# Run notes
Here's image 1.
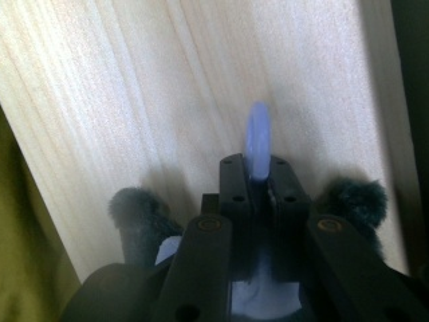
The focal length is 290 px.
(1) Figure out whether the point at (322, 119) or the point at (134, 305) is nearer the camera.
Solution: the point at (134, 305)
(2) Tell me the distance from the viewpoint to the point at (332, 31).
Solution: 3.6in
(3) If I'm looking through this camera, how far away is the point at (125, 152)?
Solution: 4.6in
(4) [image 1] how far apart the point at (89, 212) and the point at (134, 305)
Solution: 3.4in
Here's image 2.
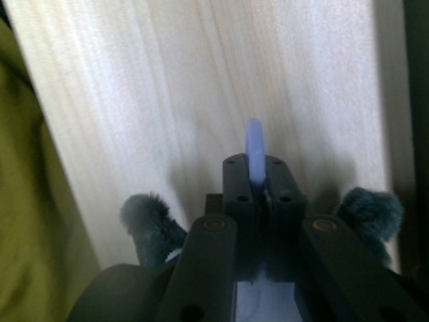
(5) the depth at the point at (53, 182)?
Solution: 8.1in
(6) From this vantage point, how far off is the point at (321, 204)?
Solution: 4.6in
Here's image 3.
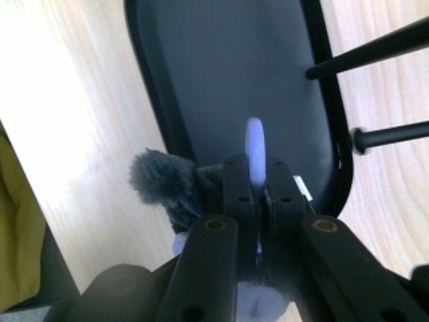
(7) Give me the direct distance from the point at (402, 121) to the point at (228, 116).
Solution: 6.6in
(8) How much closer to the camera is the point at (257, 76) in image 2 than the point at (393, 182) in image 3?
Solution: 6.8in
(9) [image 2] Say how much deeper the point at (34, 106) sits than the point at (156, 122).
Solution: 3.0in
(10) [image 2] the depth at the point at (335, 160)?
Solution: 4.4in
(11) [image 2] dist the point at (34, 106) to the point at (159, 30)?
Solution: 5.3in
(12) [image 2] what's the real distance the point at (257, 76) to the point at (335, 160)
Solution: 1.7in
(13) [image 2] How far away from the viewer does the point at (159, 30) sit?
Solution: 4.5in
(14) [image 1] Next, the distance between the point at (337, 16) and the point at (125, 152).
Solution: 3.5in
